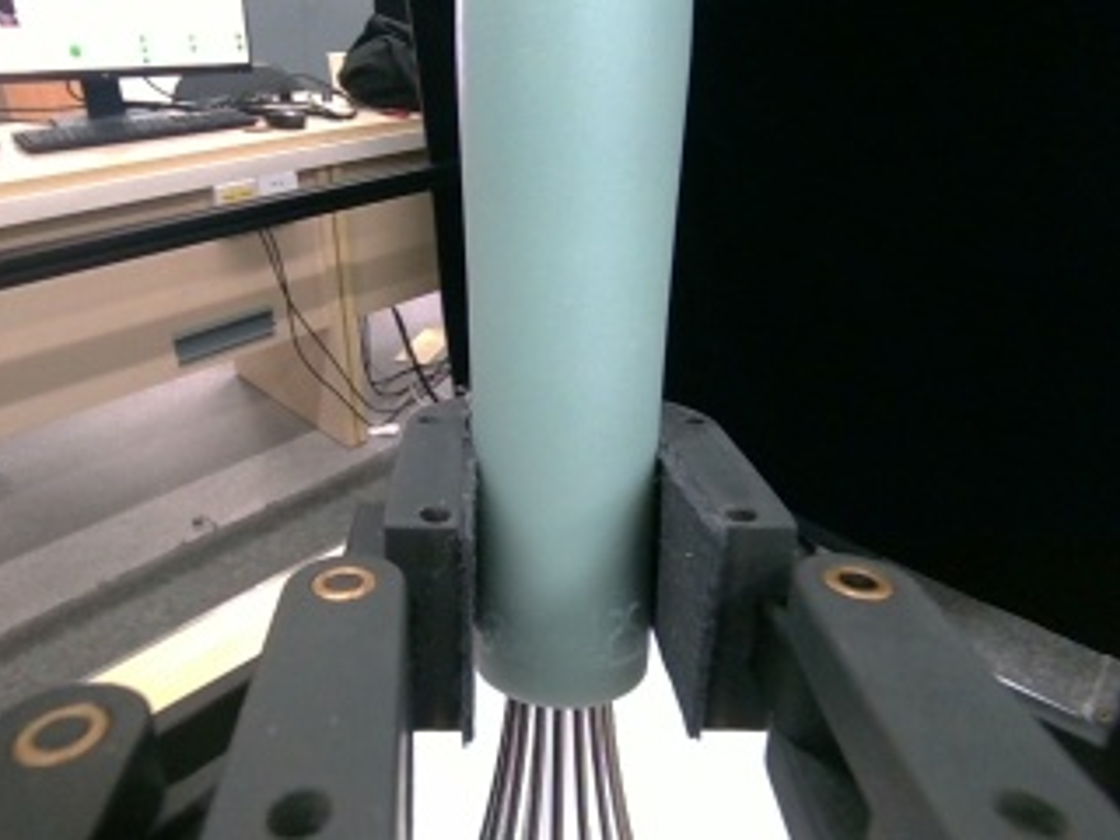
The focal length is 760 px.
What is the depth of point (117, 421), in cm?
201.0
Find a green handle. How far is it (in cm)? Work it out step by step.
Pixel: (572, 351)
Endpoints: (470, 353), (663, 353)
Apparent size = 663 - 470 = 193 px
True size ≈ 2.3 cm
Depth = focal length × true size / apparent size = 760 × 2.3 / 193 = 9.1 cm
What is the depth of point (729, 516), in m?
0.08
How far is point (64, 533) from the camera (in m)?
1.62
